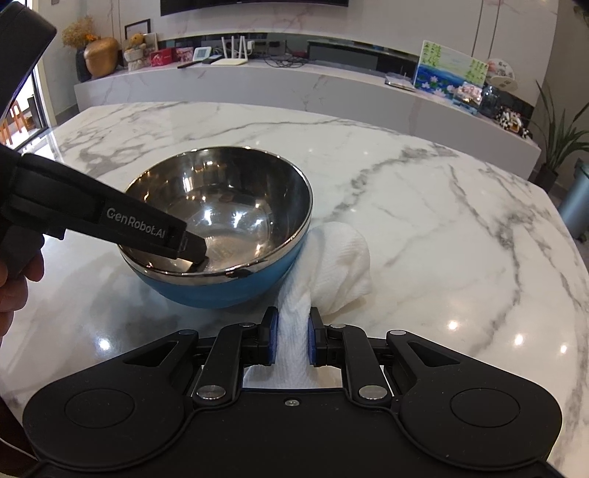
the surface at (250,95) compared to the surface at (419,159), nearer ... The surface at (419,159)
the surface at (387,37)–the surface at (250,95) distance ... 833 millimetres
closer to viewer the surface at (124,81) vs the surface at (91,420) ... The surface at (91,420)
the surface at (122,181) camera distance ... 296 millimetres
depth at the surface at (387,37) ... 1105 millimetres
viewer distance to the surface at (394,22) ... 1025 millimetres
